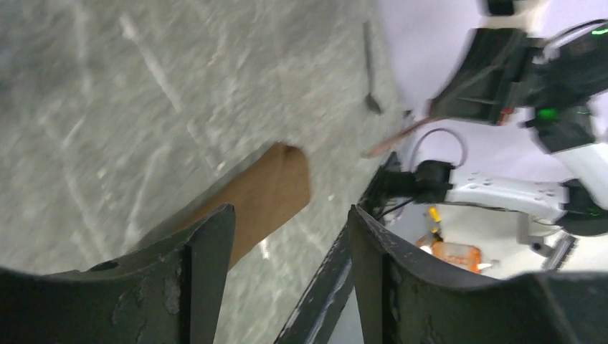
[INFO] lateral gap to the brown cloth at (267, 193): left: 40 millimeters
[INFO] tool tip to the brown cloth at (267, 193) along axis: 143 millimeters
